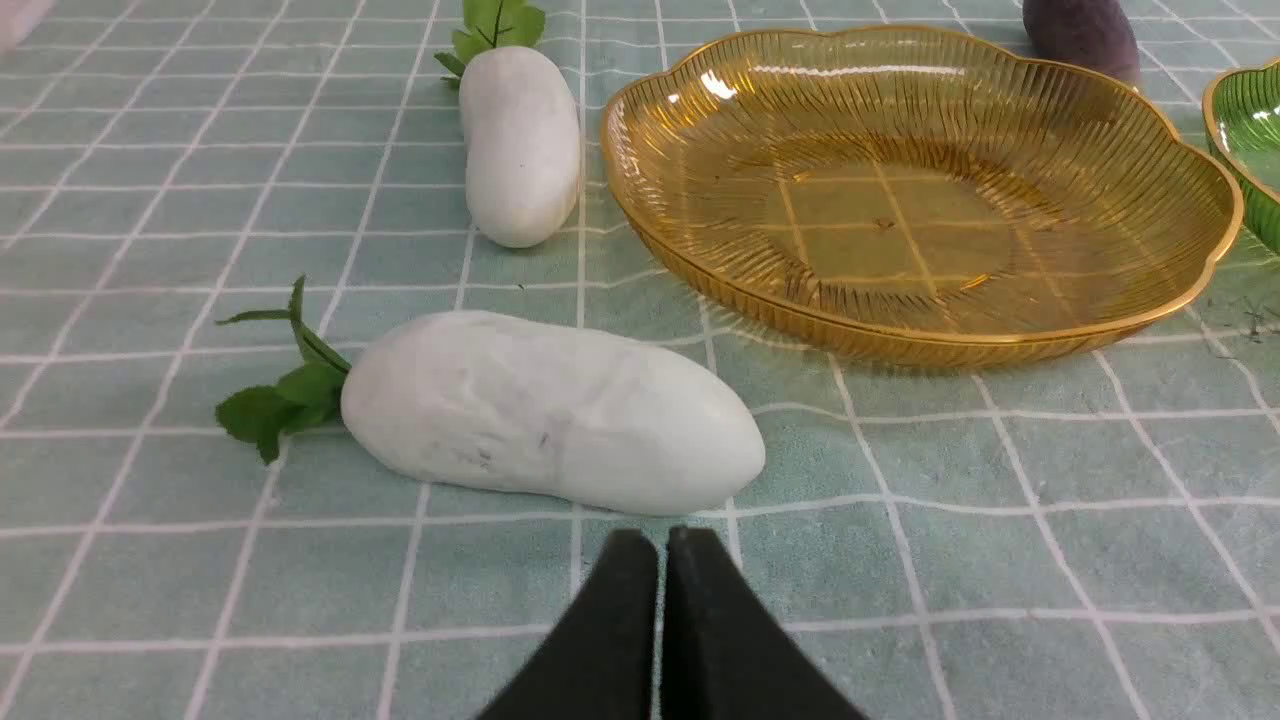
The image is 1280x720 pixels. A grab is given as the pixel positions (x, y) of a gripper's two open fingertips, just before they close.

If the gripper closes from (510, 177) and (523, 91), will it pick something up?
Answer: No

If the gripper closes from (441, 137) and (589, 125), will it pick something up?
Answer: Yes

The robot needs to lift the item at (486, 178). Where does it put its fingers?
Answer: [[444, 136], [592, 129]]

